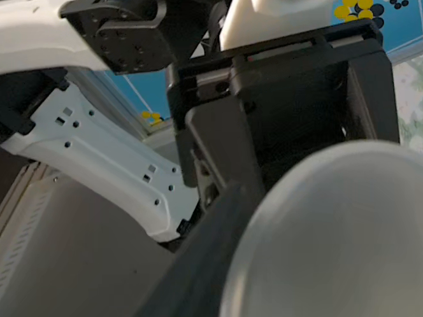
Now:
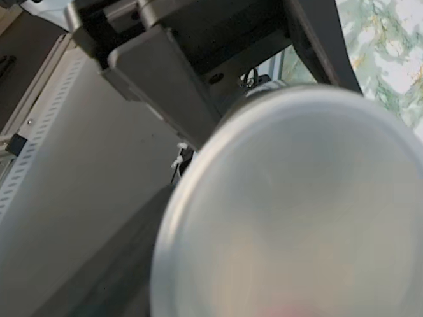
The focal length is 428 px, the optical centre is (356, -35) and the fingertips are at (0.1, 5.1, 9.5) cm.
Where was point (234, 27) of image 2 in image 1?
[287, 129]
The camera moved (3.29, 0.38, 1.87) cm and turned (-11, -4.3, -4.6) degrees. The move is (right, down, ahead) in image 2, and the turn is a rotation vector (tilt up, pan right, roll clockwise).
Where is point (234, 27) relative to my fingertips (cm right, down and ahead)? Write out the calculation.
Match in image 1: (287, 129)
Lens distortion: small
Without the rotation = (287, 129) rotated by (11, 4.3, 4.6) degrees = (313, 35)
Parallax in x = 313 - 234 = 79 px
Pixels from centre = 313 - 356 = -43 px
Depth = (focal length * move right - pixels from centre * move ahead) / parallax = (428 * 3.29 - (-43) * 1.87) / 79 = (1408.12 - (-80.41)) / 79 = 1488.53 / 79 = 18.8 cm
Right of the camera = (x - centre x) * depth / focal length = (234 - 356) * 18.8 / 428 = -5.4 cm
Down from the camera = (y - centre y) * depth / focal length = (27 - (-35)) * 18.8 / 428 = 2.7 cm
Offset = (right, down, depth) - fingertips = (-5.4, 2.7, 18.8) - (0.1, 5.1, 9.5) = (-5.5, -2.4, 9.3) cm
Between the fingers? no
